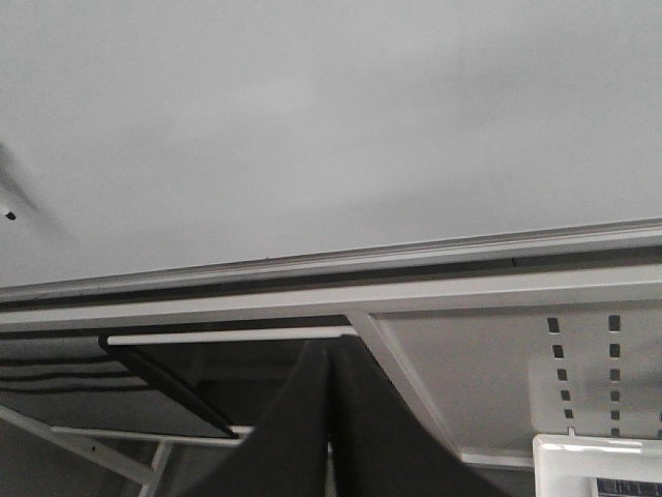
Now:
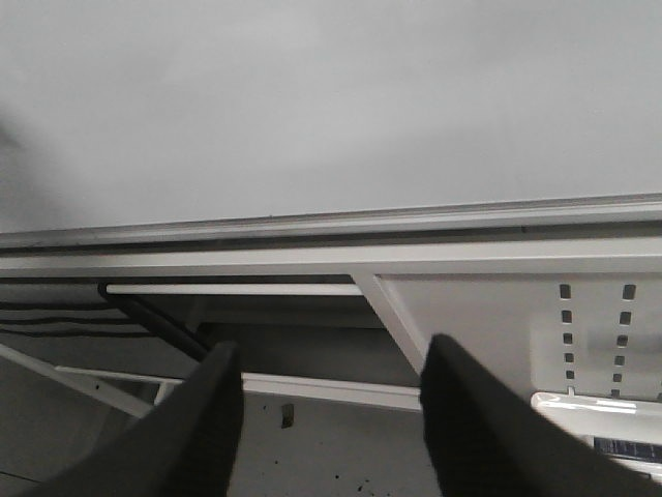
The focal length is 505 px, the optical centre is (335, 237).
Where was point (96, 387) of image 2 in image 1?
[93, 449]
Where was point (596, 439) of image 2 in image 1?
[599, 480]
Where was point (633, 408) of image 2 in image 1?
[635, 447]
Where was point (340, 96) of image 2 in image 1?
[329, 143]
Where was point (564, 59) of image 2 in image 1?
[524, 103]
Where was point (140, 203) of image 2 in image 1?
[143, 251]
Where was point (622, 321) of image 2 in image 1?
[612, 354]
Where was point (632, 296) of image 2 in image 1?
[618, 327]
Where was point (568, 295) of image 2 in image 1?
[557, 329]
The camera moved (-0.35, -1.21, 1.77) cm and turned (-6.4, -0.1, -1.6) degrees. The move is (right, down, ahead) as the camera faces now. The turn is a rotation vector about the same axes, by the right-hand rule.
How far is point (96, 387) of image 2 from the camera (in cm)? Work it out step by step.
Match in image 1: (93, 449)
Lens distortion: small
Without the rotation = (93, 449) rotated by (6.4, 0.1, 1.6) degrees = (98, 379)
Shift in y = 379 - 387 = -8 px, too small to triangulate
Depth by eye ≈ 107.9 cm
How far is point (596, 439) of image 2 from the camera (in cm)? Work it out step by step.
Match in image 1: (599, 480)
Lens distortion: small
Without the rotation = (599, 480) rotated by (6.4, 0.1, 1.6) degrees = (582, 421)
Shift in y = 421 - 439 = -18 px
Pixels from centre = 421 - 237 = 184 px
Depth = (focal length · move down - pixels from centre · move ahead) / shift = (505 · (-1.21) - 184 · 1.77) / (-18) = (-611.05 - 325.68) / (-18) = -936.73 / (-18) = 52.0 cm
